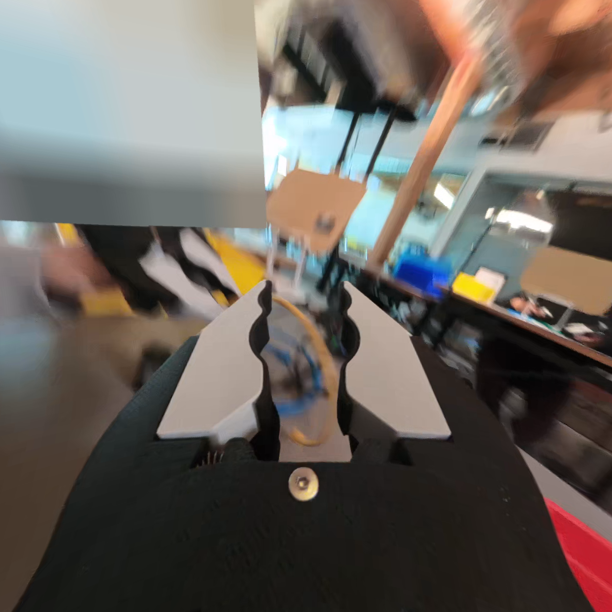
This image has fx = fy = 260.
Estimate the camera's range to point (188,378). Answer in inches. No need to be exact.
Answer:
3 in
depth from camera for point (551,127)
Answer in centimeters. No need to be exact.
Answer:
301 cm
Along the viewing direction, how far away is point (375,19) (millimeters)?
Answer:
2168 mm
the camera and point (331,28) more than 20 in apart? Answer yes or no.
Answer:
Yes
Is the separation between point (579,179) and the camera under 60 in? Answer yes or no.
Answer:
No
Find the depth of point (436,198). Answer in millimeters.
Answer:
4192 mm
